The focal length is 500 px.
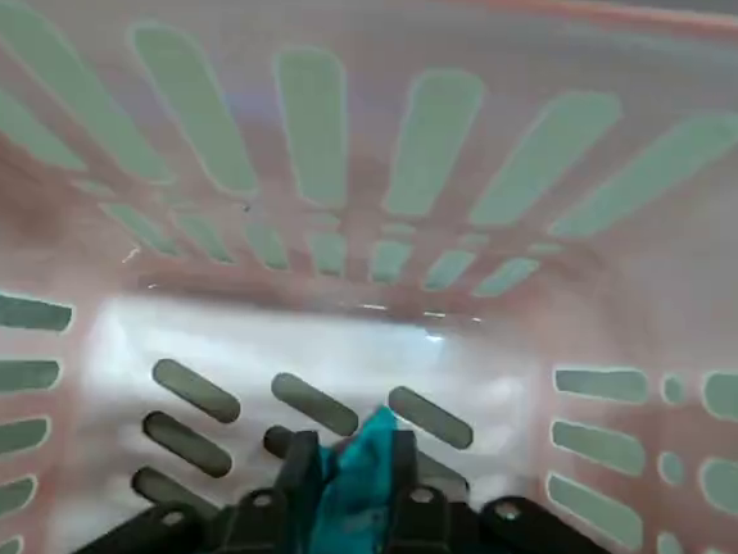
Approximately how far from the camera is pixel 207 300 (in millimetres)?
177

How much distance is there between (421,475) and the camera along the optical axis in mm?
173

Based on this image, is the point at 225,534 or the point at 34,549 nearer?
the point at 225,534

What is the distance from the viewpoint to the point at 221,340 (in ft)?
0.580

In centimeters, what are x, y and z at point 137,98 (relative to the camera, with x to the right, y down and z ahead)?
(-3.2, -2.5, 6.9)

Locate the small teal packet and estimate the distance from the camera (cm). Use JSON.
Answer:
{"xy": [358, 463], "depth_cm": 14.7}

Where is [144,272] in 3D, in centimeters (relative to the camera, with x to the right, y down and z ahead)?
(-7.5, -0.1, 16.9)

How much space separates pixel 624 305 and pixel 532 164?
59 mm

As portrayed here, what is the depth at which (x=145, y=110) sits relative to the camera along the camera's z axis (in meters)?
0.072

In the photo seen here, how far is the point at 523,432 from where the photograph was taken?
173 millimetres

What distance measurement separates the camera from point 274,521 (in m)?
0.104

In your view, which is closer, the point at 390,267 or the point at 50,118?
the point at 50,118

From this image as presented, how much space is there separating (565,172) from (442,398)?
0.388 ft

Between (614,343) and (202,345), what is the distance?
0.132m

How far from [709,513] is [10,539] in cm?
17.7

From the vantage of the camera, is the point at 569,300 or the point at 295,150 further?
the point at 569,300

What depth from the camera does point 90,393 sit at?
167 mm

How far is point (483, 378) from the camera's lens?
0.179 metres
